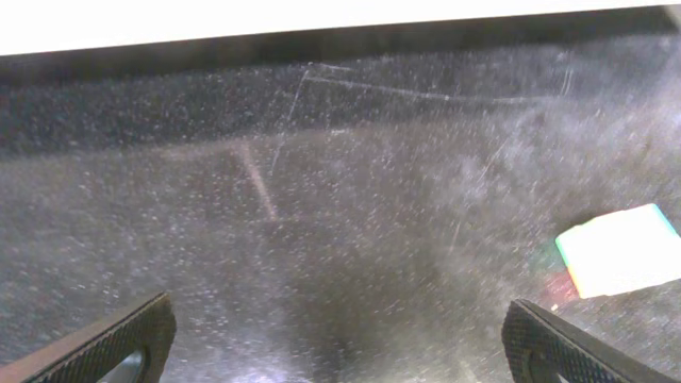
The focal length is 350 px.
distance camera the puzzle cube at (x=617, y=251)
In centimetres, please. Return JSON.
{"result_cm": 25.4}

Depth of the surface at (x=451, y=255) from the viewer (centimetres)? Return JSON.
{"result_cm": 29.2}

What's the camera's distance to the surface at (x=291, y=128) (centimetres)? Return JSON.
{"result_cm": 34.5}

